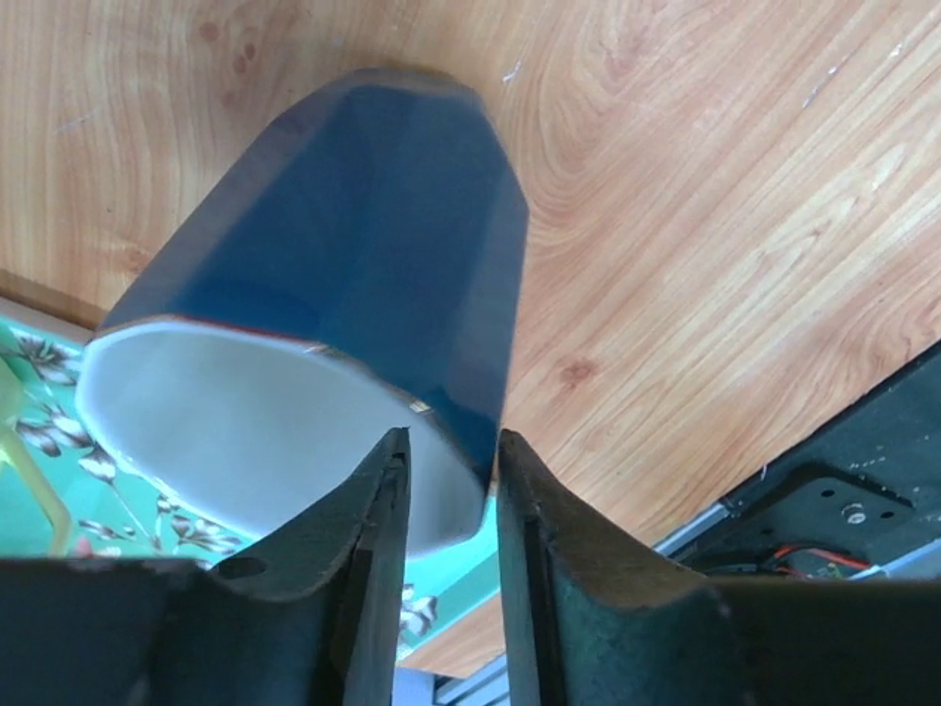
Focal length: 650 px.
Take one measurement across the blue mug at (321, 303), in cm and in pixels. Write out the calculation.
True size ≈ 8.0 cm
Edge pixels: (138, 277), (512, 331)
Size in the image = √((512 - 138)² + (331 - 277)²) = 378 px
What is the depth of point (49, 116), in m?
0.196
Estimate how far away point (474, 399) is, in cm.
13.1
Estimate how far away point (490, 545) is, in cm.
36.3
